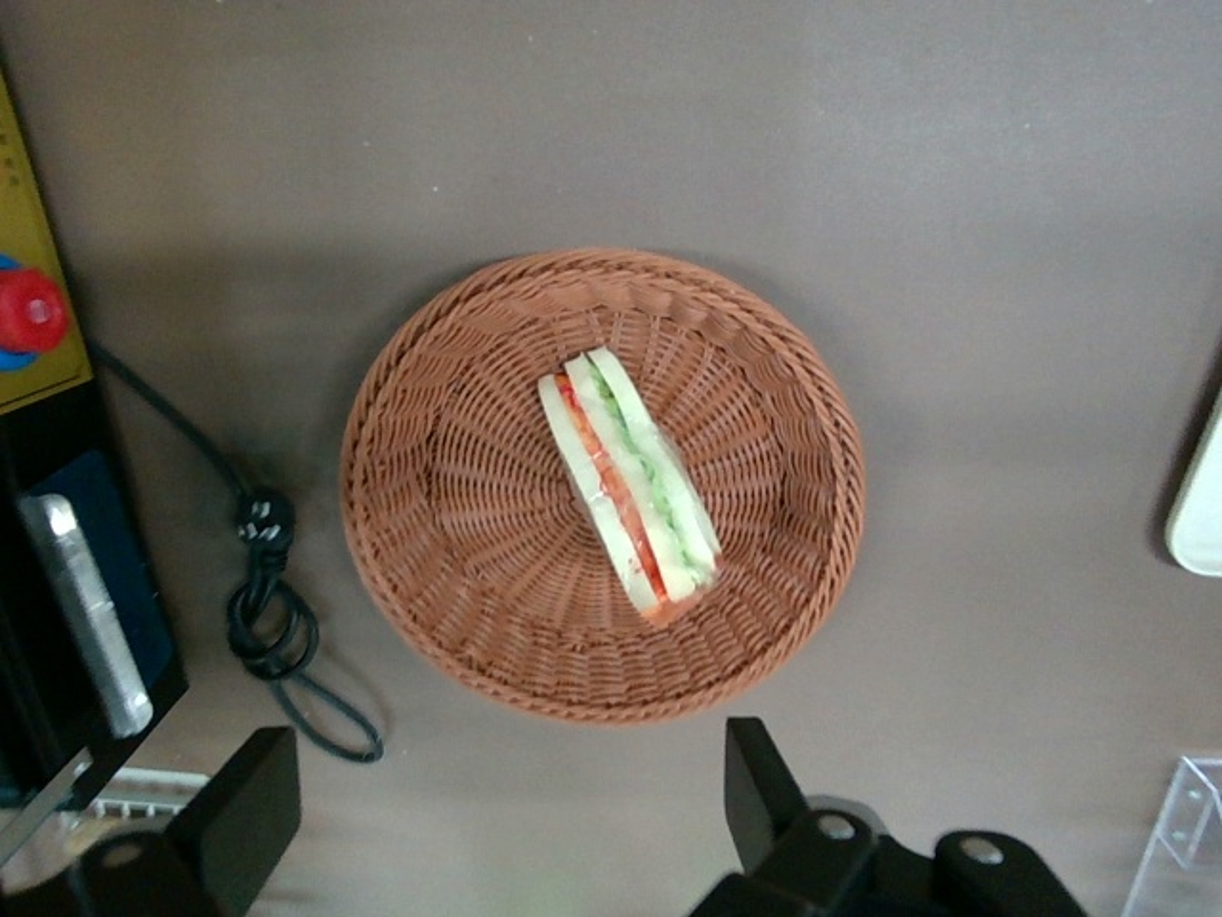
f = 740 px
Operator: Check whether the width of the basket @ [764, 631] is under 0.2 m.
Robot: Nope
